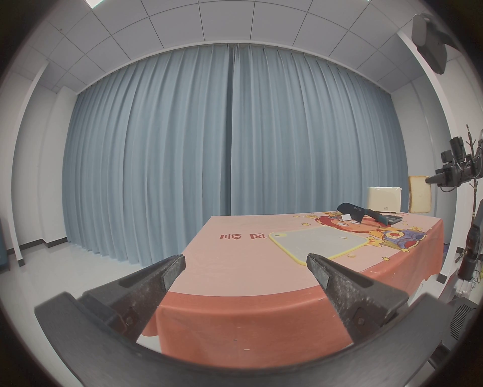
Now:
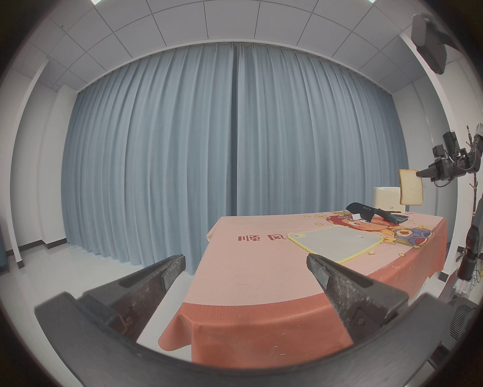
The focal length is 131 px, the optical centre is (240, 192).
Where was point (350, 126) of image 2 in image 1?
[347, 125]
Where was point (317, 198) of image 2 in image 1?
[312, 199]
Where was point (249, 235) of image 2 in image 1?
[231, 234]
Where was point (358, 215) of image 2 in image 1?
[348, 216]
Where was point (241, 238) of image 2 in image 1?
[223, 236]
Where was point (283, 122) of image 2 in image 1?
[278, 122]
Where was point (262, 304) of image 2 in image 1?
[220, 296]
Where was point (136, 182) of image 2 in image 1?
[133, 182]
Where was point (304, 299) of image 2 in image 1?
[261, 296]
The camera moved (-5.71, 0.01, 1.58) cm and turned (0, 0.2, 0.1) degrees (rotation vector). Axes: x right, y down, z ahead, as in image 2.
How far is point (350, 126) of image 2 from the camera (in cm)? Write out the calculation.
In image 1: (347, 125)
Lens distortion: too large to triangulate
Depth ≈ 123.3 cm
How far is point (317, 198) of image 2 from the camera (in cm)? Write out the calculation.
In image 1: (312, 199)
Lens distortion: too large to triangulate
Depth ≈ 121.2 cm
